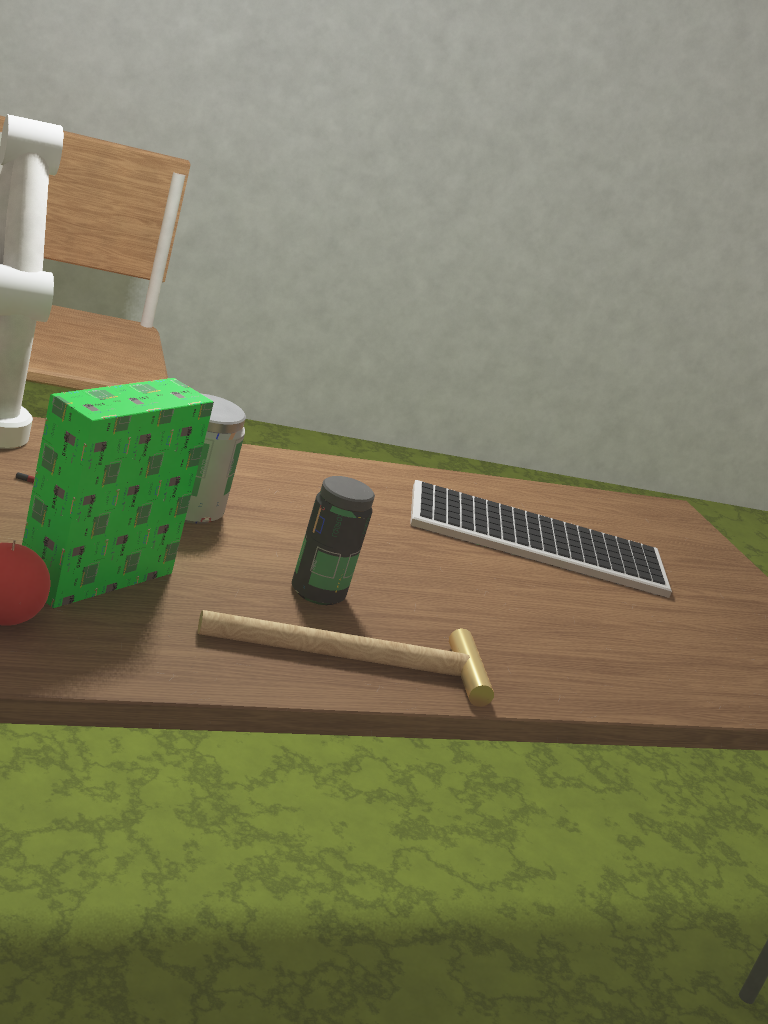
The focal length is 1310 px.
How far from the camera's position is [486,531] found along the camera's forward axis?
5.653ft

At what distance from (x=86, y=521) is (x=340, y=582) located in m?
0.303

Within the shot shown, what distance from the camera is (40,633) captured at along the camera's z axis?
125.2 centimetres

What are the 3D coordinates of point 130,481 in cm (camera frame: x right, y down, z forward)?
(-25.1, -3.0, 129.7)

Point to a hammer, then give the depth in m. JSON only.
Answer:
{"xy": [360, 648], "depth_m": 1.356}

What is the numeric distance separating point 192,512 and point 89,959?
30.69 inches

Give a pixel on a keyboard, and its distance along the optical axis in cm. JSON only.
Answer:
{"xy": [538, 538], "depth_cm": 175.1}

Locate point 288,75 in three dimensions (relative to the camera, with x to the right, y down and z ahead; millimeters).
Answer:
(-256, -1168, 3501)

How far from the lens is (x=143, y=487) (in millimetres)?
1317

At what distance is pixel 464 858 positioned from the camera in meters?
2.359

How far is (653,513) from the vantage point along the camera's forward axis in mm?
2006

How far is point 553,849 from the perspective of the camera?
2458 millimetres

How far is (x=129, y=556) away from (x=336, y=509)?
22.4 centimetres

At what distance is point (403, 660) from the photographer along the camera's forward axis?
1.369 m

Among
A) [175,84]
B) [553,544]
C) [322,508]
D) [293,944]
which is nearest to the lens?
[322,508]

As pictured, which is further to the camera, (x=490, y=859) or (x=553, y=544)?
(x=490, y=859)

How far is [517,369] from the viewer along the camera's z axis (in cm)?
406.2

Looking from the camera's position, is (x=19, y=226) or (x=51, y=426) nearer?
(x=51, y=426)

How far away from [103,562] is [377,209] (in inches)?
101.76
